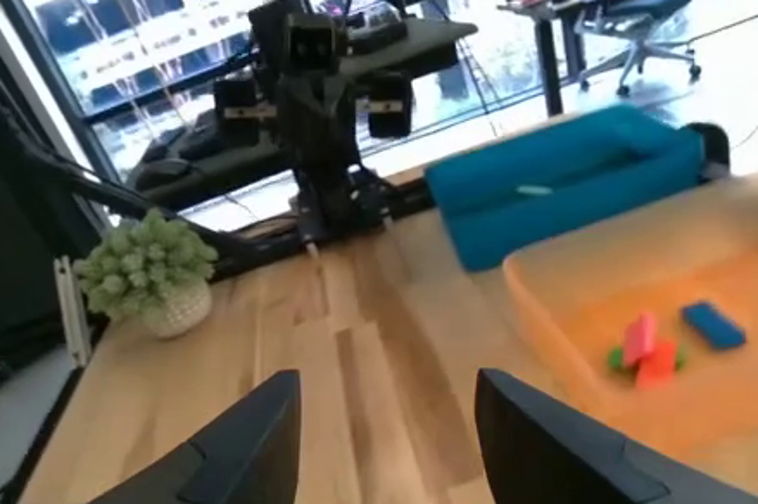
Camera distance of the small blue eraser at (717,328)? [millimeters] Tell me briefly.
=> Maybe 405mm.
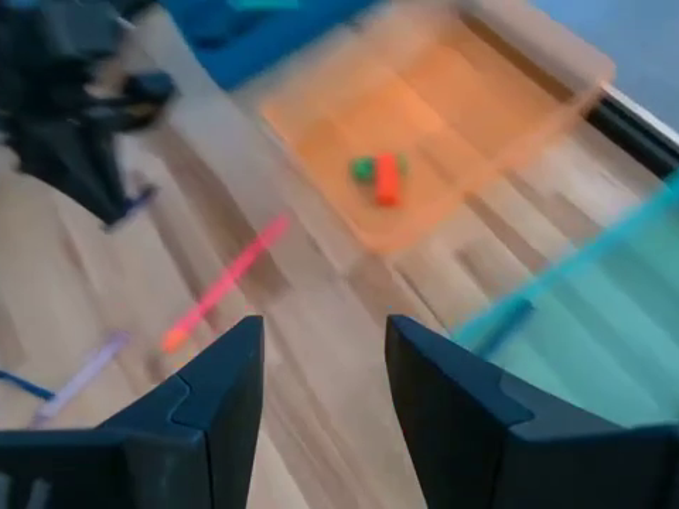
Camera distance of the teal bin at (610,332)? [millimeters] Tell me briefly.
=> Maybe 365mm.
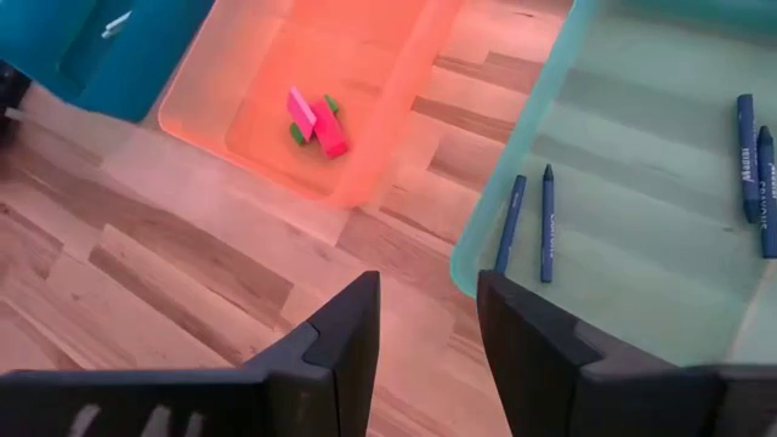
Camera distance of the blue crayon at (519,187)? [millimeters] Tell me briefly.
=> Maybe 297mm.
